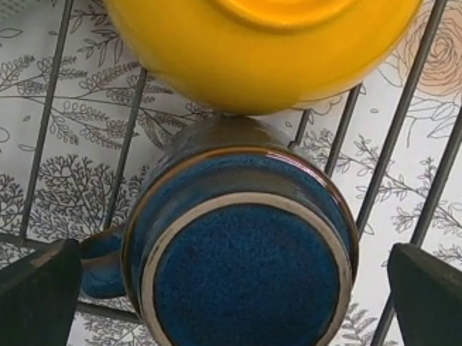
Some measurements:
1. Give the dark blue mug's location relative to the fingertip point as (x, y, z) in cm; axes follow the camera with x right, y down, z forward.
(0.0, -0.1, -1.9)
